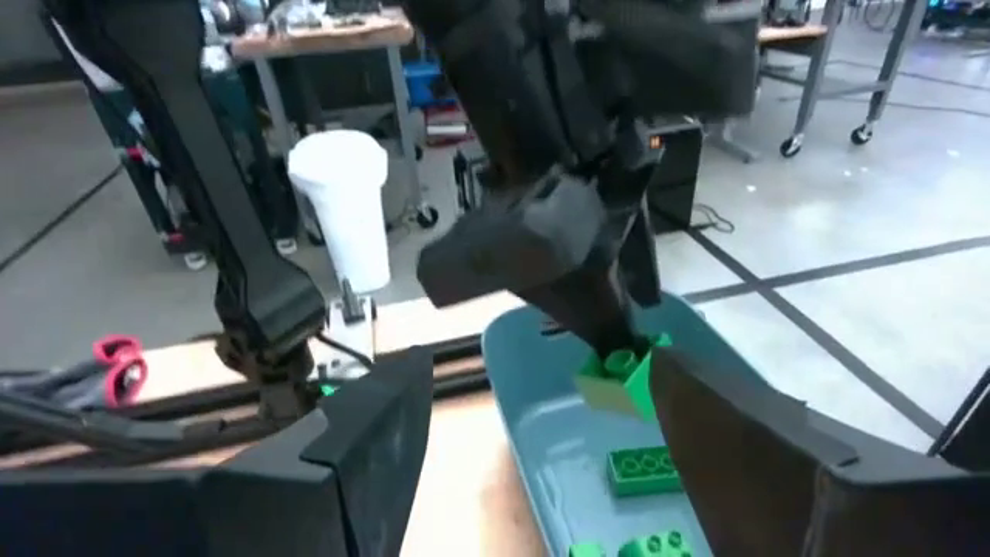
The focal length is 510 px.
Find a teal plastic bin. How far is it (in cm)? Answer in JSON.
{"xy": [565, 435], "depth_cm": 46.7}
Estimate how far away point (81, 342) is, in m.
1.98
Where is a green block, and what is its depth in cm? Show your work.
Pixel: (641, 469)
Opposite edges: (641, 449), (646, 494)
Apparent size = √((646 − 641)² + (494 − 449)²) = 45 px
Actual size ≈ 3.6 cm
Distance from the camera = focal length × actual size / apparent size = 510 × 3.6 / 45 = 40.8 cm
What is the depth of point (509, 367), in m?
0.46
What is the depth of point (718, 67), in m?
0.17
